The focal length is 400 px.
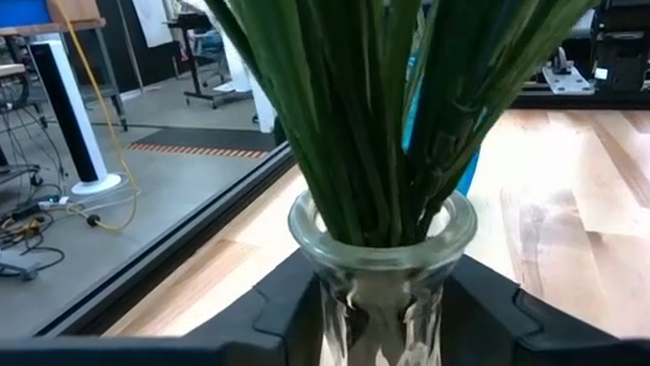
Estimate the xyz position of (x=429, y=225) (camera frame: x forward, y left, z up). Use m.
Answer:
(0.077, -0.020, -0.008)

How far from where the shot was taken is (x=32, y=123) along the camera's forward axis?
12.342 ft

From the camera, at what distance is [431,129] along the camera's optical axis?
0.065m

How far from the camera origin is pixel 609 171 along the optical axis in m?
0.353

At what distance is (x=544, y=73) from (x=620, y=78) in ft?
0.442

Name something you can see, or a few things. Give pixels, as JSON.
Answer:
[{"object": "clear glass vase", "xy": [379, 255]}]

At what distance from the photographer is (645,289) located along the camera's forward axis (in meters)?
0.217

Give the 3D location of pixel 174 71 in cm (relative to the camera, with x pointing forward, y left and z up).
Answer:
(512.8, 190.0, 141.7)

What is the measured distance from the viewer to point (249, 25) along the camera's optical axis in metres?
0.057

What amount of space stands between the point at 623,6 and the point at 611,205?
311 mm

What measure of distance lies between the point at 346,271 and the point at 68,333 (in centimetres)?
21.6

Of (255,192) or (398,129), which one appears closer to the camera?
(398,129)

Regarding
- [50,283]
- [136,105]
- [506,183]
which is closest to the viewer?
[506,183]

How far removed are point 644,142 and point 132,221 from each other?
2211 millimetres

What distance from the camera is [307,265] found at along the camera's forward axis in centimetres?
8.5

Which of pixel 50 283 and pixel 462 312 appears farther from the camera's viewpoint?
pixel 50 283

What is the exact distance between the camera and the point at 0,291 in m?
1.682

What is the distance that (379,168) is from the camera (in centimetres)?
6.8
